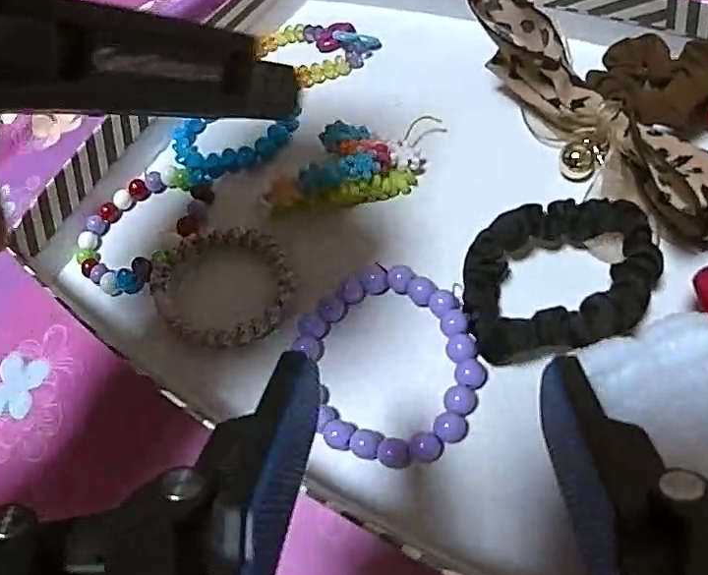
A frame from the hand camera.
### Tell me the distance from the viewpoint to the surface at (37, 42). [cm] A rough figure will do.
8 cm

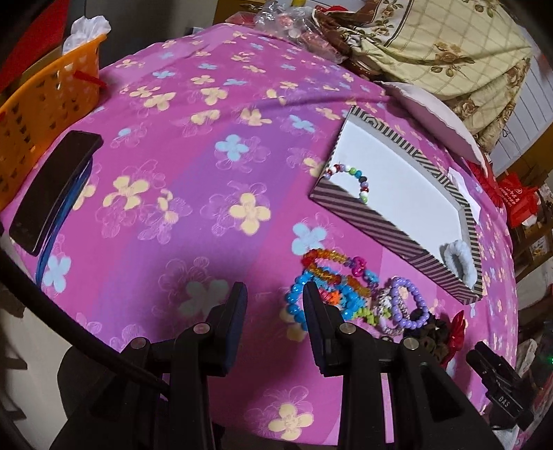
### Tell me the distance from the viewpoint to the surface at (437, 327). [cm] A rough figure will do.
18 cm

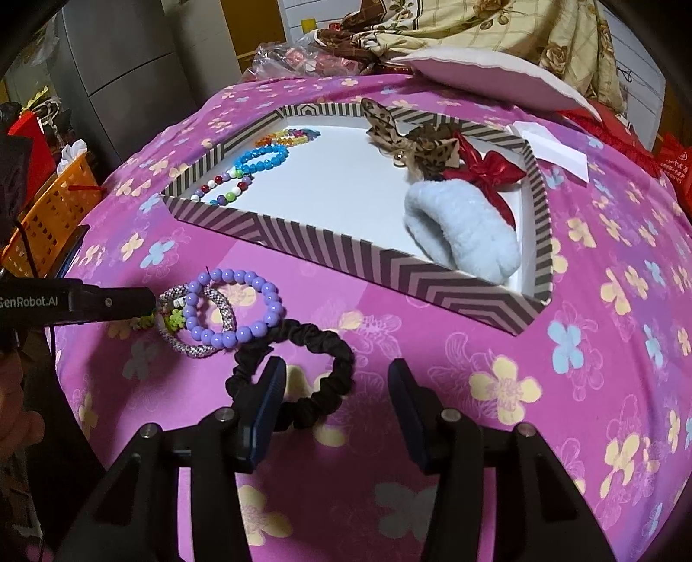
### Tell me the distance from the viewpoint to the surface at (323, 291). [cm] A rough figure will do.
17 cm

